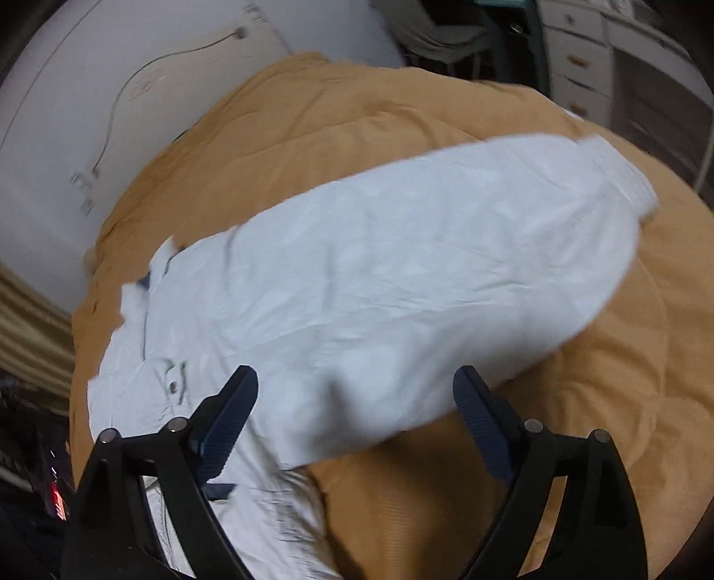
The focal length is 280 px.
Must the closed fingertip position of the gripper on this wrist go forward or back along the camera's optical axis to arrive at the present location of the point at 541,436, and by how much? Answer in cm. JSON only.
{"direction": "back", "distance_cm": 7.2}

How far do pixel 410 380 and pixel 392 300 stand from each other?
2.61 inches

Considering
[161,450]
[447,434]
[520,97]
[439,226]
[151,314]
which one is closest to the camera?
[161,450]

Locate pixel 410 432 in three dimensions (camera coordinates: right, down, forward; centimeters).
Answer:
(4.5, 10.7, 19.2)

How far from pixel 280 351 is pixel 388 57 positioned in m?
2.010

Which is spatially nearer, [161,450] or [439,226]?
[161,450]

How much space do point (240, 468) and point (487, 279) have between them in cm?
27.0

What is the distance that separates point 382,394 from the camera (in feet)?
0.670

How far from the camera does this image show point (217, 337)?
295 mm

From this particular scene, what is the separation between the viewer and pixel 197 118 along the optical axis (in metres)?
1.170

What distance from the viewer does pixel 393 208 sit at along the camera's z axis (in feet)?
0.912

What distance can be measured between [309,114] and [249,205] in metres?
0.338

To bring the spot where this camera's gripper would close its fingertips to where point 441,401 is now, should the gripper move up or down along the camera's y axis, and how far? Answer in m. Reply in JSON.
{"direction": "down", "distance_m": 0.044}

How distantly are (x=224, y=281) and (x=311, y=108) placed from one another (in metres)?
0.573

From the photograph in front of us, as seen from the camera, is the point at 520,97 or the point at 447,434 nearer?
the point at 447,434

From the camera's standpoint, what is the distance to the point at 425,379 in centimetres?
20.0

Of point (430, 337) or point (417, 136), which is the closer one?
point (430, 337)

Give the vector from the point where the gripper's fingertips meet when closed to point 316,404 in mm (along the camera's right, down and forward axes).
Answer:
(-30, 54, 83)

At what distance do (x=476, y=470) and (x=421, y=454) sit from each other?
46 mm

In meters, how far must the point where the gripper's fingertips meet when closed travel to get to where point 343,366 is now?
0.083

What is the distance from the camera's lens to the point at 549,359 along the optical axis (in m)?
0.171

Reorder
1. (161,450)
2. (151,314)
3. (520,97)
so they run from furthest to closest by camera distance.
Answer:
1. (151,314)
2. (520,97)
3. (161,450)

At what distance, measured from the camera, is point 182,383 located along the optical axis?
301 millimetres

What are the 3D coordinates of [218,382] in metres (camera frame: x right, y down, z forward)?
(-0.143, 0.095, 0.260)

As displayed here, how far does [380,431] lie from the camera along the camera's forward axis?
0.651ft

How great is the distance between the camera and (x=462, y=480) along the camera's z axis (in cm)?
15.7

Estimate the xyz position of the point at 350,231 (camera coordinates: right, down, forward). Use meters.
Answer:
(-0.002, -0.065, 0.286)
